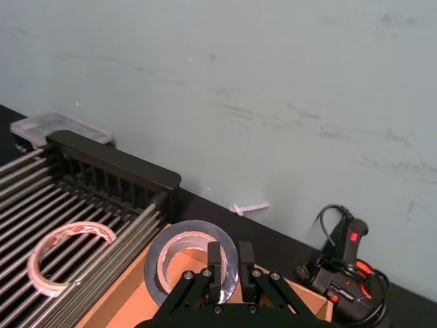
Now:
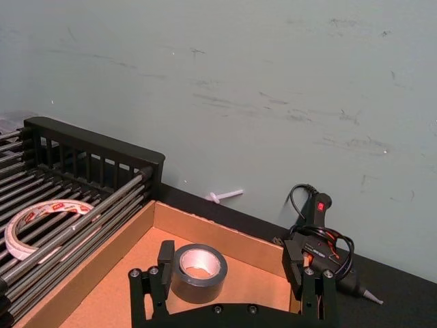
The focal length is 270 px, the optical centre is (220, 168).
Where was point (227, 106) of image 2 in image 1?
[250, 118]
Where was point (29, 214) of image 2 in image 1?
[51, 239]
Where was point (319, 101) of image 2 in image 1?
[359, 117]
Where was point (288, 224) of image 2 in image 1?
[315, 243]
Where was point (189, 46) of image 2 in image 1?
[206, 49]
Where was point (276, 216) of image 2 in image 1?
[304, 233]
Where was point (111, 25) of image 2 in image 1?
[123, 26]
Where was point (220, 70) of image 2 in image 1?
[241, 77]
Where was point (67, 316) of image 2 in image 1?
out of view
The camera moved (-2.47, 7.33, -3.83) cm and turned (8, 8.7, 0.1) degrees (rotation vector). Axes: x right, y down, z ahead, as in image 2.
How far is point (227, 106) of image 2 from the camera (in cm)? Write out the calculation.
Same point in image 1: (250, 118)
Lens distortion: small
With the camera's turn undone = (250, 118) rotated by (-8, -8.7, -0.1) degrees = (209, 156)
Shift in y = 156 - 106 = 50 px
Pixels from centre = 156 - 168 = -12 px
Depth = (focal length × move down - pixels from centre × move ahead) / shift = (270 × 7.33 - (-12) × (-3.83)) / 50 = (1979.1 - 45.96) / 50 = 1933.14 / 50 = 38.7 cm
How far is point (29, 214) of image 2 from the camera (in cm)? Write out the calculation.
Same point in image 1: (51, 239)
Lens distortion: small
With the camera's turn undone = (51, 239) rotated by (-8, -8.7, -0.1) degrees = (-24, 293)
Shift in y = 293 - 214 = 79 px
Pixels from centre = 293 - 168 = 125 px
Depth = (focal length × move down - pixels from centre × move ahead) / shift = (270 × 7.33 - 125 × (-3.83)) / 79 = (1979.1 - (-478.75)) / 79 = 2457.85 / 79 = 31.1 cm
